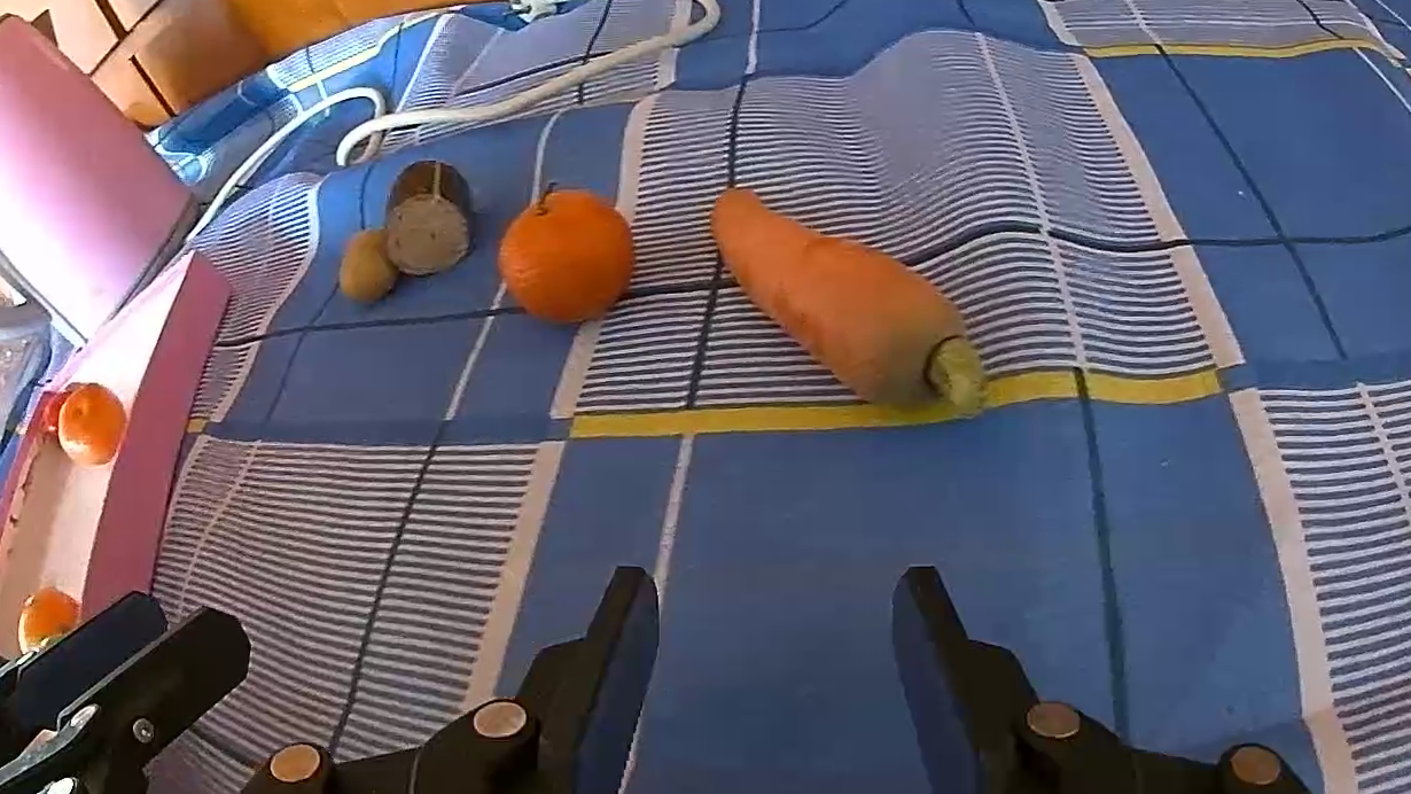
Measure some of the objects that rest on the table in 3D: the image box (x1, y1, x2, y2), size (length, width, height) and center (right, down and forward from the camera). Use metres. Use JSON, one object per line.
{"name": "orange carrot", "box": [711, 188, 984, 413], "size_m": [0.096, 0.025, 0.024], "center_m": [0.027, -0.024, 0.165]}

